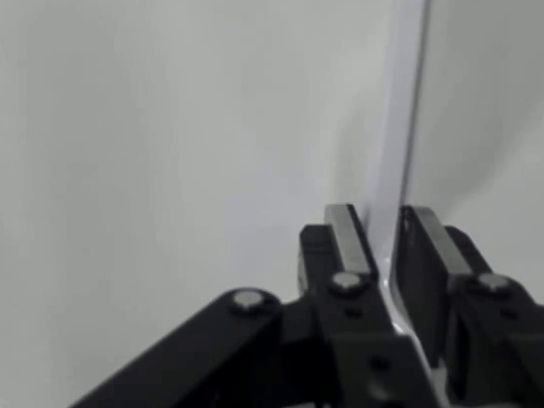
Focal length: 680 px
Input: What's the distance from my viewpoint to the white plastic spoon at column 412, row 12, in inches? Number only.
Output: 6.2
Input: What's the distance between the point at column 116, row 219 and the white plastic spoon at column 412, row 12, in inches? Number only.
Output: 3.5
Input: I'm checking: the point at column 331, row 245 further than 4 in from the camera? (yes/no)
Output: yes
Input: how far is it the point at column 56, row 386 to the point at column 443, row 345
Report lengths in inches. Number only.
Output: 4.3
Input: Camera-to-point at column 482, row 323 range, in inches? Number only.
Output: 4.4
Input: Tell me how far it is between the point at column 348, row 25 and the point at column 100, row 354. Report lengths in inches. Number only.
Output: 4.2
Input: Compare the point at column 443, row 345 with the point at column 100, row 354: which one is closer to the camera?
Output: point at column 443, row 345
